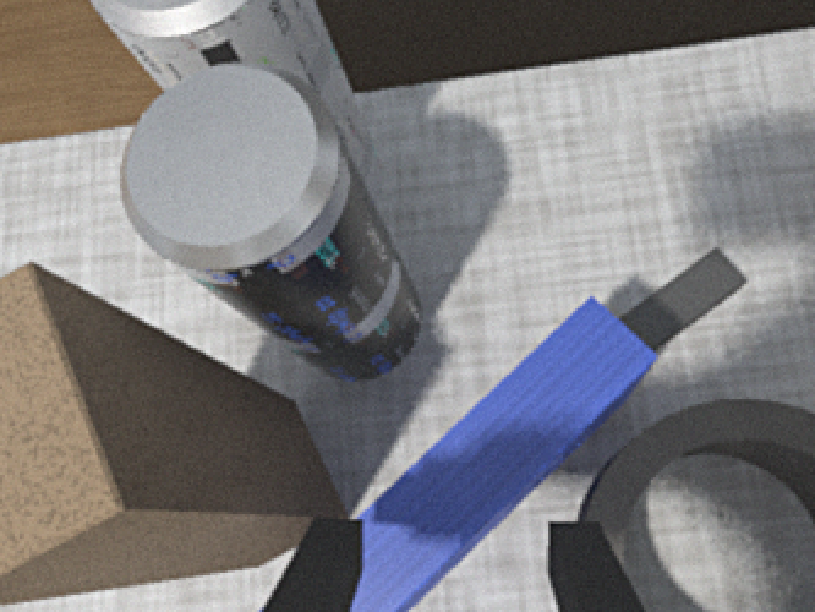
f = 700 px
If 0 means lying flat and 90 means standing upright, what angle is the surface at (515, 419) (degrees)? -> About 0 degrees.
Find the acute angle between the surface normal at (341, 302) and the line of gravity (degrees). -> About 90 degrees.
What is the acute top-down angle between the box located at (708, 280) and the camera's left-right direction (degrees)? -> About 35 degrees.
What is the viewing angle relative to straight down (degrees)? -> About 20 degrees.
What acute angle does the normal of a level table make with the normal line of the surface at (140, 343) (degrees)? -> About 90 degrees.
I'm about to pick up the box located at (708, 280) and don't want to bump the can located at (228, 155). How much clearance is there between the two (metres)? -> About 0.075 m.
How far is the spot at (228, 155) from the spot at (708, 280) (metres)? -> About 0.185 m.
